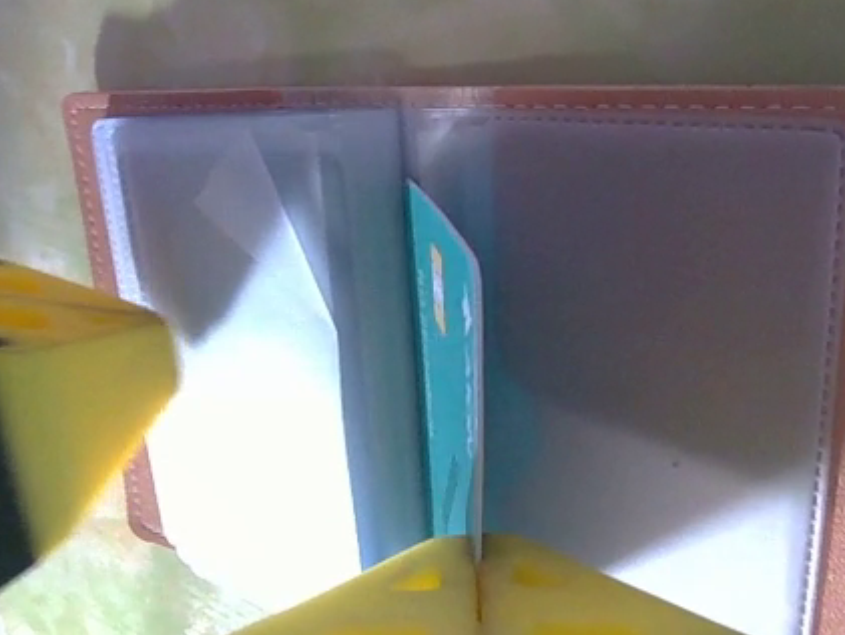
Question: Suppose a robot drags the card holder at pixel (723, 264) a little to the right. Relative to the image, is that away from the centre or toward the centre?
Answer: away from the centre

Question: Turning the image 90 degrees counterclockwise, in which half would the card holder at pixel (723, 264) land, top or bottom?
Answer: top

